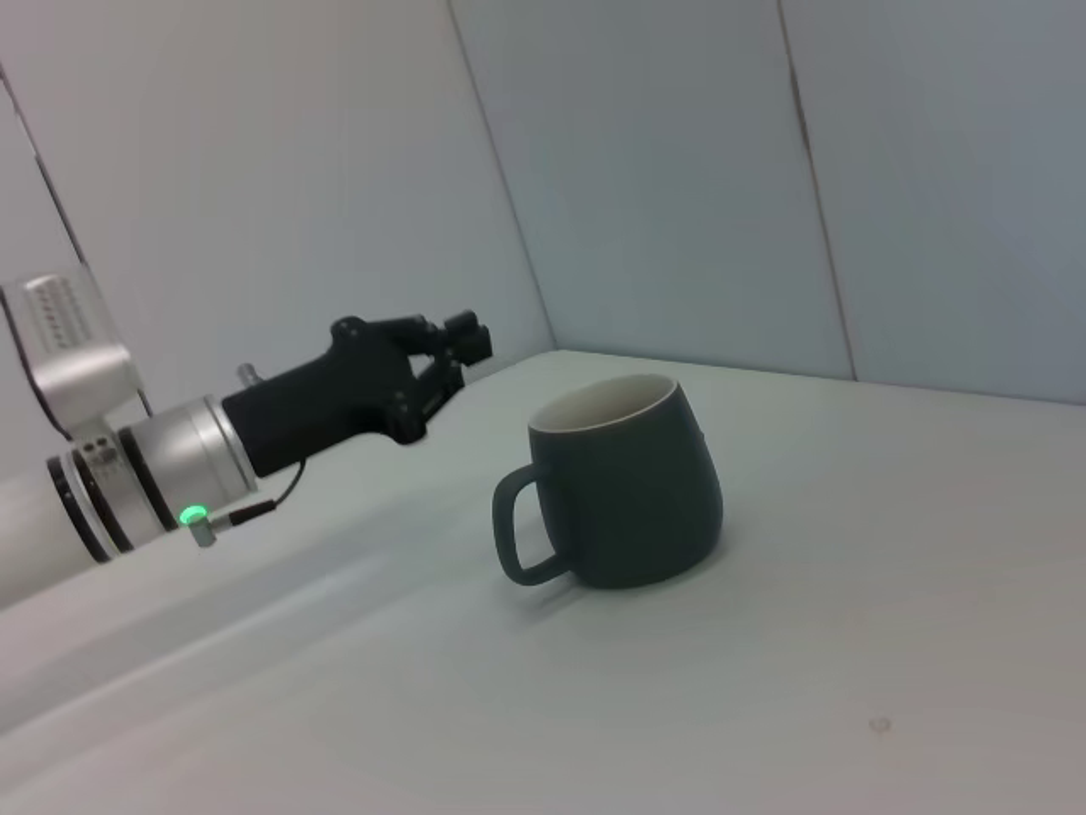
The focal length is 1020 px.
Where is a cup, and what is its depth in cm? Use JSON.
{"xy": [623, 474], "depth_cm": 49.7}
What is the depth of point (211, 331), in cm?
87.5
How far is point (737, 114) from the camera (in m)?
0.68
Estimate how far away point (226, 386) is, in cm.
88.7
